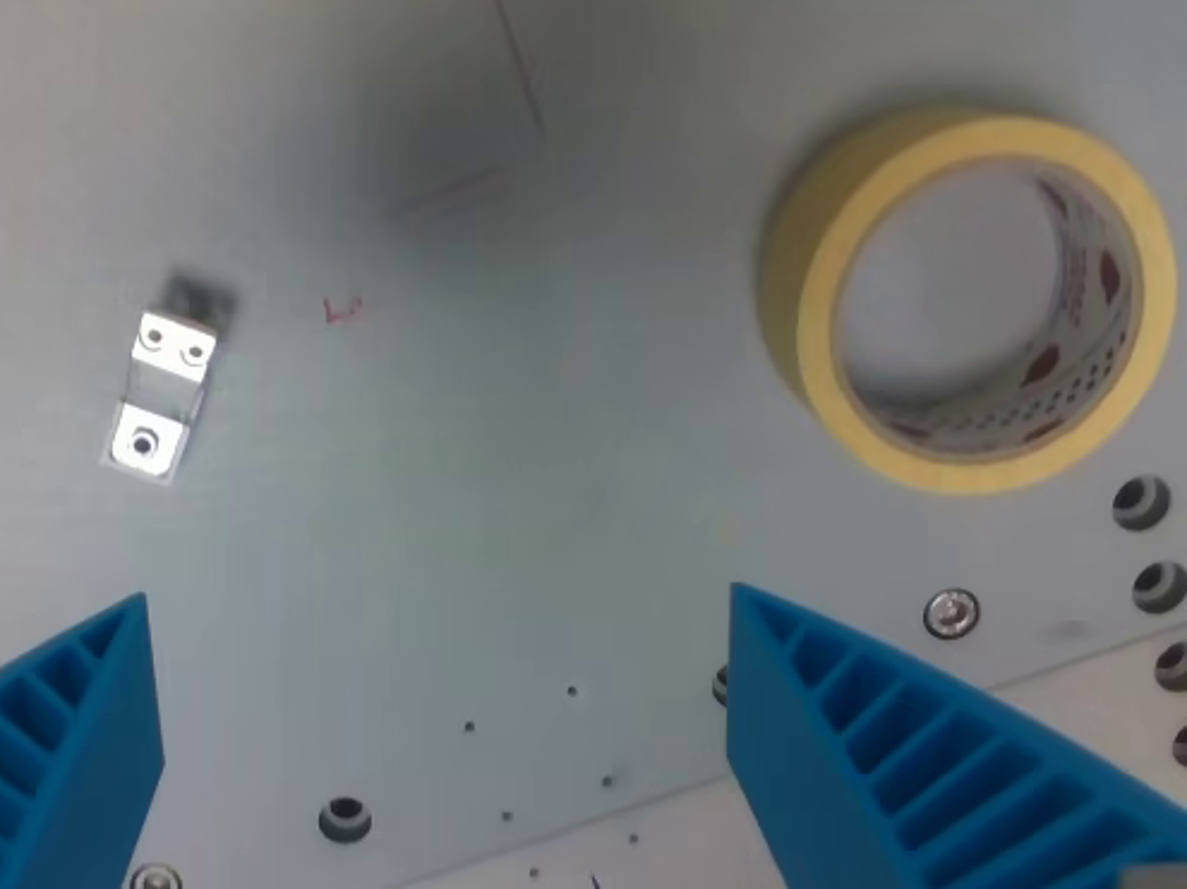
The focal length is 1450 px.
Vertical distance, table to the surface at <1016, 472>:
5 centimeters
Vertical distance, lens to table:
42 centimeters
